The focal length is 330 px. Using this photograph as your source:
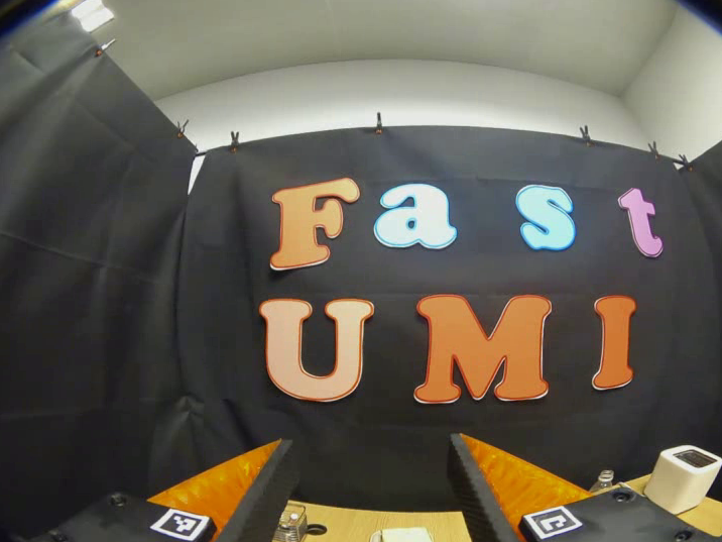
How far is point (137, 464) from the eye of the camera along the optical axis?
0.497 metres

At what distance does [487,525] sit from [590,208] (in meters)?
1.075

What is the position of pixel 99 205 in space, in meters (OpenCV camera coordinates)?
(-0.614, -0.193, 0.559)

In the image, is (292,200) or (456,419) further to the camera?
(292,200)

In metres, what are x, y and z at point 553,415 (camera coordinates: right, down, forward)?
(0.526, 0.434, 0.680)

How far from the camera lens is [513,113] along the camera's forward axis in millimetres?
1363

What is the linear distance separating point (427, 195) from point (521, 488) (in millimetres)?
919

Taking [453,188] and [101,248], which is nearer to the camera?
[101,248]

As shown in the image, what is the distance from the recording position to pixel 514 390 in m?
0.718

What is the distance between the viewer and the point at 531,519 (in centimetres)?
5.6

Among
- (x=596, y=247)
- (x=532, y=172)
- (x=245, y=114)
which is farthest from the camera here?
(x=245, y=114)

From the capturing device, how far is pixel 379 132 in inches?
40.42

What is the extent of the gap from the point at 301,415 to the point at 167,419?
38.3 centimetres

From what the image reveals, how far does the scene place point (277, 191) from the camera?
3.302 feet

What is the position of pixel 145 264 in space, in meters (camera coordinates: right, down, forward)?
(-0.578, -0.031, 0.729)

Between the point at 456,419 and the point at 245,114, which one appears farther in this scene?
the point at 245,114

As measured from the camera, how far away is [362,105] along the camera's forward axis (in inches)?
56.72

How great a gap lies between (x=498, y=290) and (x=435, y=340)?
9.03 inches

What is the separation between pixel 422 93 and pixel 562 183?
97.2 centimetres

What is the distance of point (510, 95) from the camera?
1402 millimetres

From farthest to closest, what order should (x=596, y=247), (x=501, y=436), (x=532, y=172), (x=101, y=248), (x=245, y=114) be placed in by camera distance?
(x=245, y=114), (x=532, y=172), (x=596, y=247), (x=501, y=436), (x=101, y=248)

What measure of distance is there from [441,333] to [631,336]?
24.30 inches

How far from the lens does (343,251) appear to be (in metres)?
0.906
